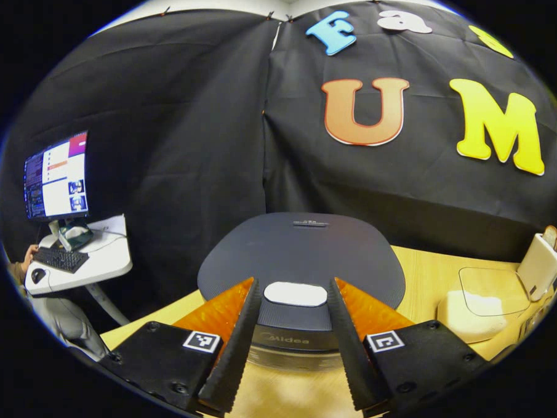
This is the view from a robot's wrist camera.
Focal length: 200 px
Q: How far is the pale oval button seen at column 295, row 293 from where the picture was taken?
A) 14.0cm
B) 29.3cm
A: A
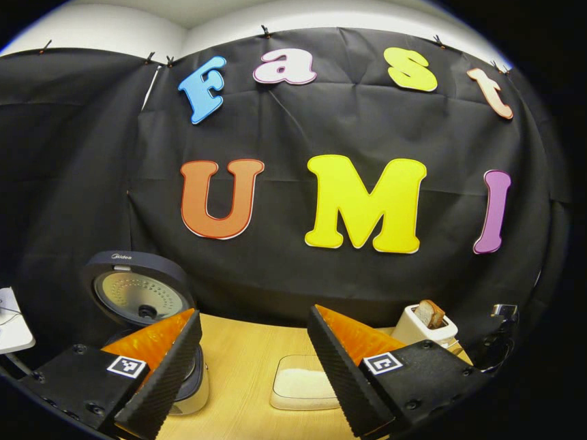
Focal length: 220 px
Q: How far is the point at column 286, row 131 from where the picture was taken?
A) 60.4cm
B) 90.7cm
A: A
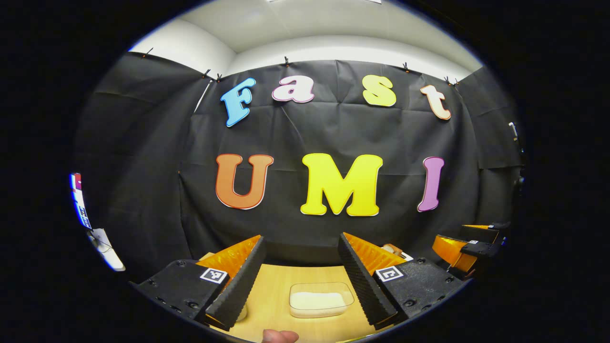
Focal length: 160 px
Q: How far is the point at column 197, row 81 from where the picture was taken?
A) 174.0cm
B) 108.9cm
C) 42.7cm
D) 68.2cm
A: D
